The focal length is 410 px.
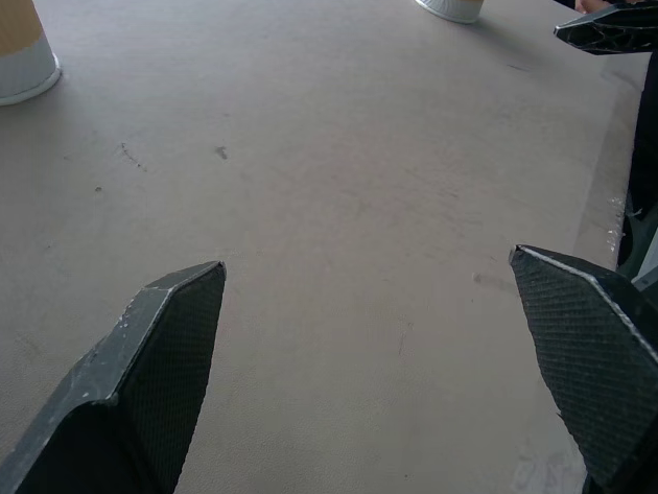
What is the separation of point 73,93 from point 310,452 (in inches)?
8.24

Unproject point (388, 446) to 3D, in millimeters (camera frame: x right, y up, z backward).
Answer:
(20, -66, -135)

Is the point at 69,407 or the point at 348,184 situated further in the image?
the point at 348,184

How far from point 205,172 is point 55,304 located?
0.086m

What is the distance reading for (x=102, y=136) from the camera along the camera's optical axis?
198mm

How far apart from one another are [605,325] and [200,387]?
0.245 feet

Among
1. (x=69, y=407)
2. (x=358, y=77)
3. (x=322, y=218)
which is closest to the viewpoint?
(x=69, y=407)

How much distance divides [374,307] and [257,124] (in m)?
0.123

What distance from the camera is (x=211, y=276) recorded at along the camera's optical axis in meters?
0.094

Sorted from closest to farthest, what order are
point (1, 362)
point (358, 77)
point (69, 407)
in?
point (69, 407) → point (1, 362) → point (358, 77)

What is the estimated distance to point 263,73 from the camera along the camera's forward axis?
0.847ft

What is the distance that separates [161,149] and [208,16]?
14.4cm

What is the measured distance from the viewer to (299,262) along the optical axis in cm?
17.6

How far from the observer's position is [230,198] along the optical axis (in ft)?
0.624

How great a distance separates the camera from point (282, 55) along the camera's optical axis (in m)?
0.276

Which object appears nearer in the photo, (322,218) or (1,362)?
(1,362)

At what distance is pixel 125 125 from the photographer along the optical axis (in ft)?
0.673

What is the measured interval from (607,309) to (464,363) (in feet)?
0.330

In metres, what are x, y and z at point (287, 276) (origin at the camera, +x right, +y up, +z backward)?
(-0.017, -0.012, -0.171)

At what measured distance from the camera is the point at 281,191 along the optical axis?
200 millimetres

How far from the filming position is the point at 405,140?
24.7 centimetres

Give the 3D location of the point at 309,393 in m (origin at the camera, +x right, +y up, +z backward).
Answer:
(-0.007, -0.050, -0.141)

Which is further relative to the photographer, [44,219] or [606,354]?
[44,219]
